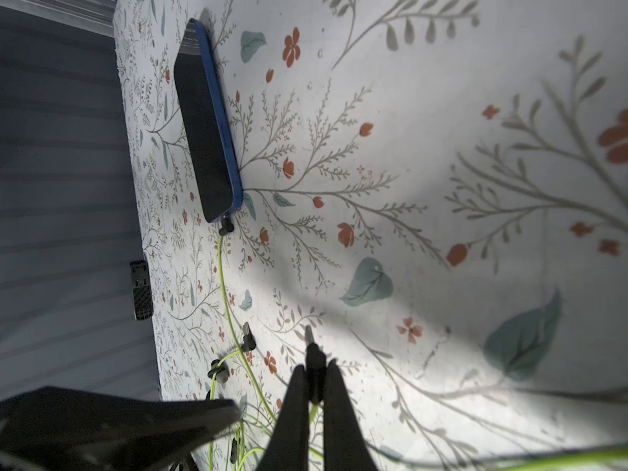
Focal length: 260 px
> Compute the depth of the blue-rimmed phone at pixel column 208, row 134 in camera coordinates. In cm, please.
21.8 centimetres
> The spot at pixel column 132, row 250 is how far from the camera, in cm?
56.3 centimetres
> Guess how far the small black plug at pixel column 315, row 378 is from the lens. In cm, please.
9.2 centimetres
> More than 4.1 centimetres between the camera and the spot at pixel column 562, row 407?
yep
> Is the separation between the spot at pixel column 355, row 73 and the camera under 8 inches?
yep
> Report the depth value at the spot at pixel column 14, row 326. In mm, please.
465 millimetres
